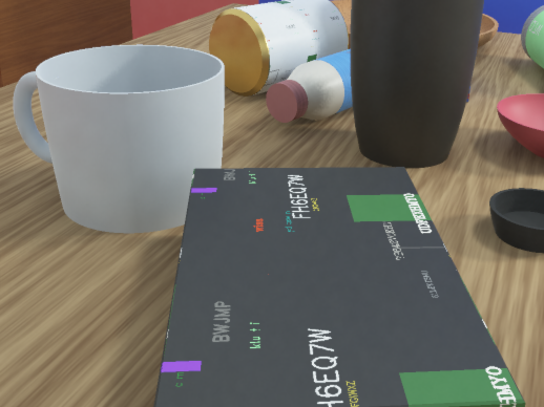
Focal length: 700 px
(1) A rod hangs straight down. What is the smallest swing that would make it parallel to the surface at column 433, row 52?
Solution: about 2 degrees
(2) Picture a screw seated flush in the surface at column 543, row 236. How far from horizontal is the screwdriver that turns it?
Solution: about 14 degrees
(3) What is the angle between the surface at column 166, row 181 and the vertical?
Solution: about 4 degrees
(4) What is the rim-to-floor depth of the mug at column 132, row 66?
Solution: about 3.0 in
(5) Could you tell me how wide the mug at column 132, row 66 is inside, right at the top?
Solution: about 3.8 in
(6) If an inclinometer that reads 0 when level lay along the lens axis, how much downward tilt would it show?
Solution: about 26 degrees
